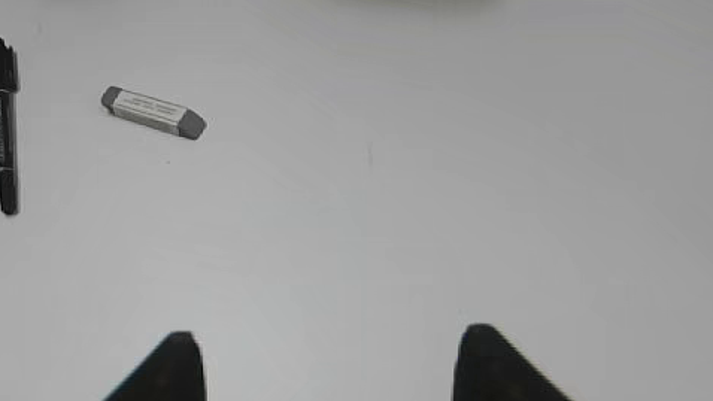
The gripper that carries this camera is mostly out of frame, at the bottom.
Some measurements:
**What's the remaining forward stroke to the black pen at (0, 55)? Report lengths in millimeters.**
390 millimeters

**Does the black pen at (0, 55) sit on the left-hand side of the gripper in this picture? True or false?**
True

